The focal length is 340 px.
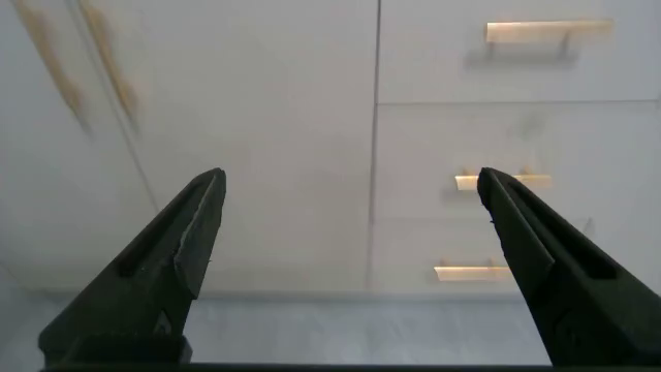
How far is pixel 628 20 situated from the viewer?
0.463 meters

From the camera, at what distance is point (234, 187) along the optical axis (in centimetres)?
67.1

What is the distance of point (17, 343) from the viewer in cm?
76.9

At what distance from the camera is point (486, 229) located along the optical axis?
715 millimetres

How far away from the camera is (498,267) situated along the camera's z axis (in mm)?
777
